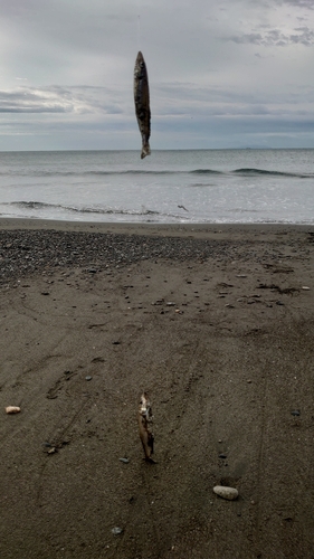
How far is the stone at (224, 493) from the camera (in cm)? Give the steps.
Edge pixels: (212, 489), (238, 495)
Real size ~ 17.0 cm
Size in pixels = sqrt((238 - 212)**2 + (495 - 489)**2) = 27 px
Focal length ~ 480 px
Distance = focal length * real size / size in pixels = 480 * 17.0 / 27 = 302.2 cm
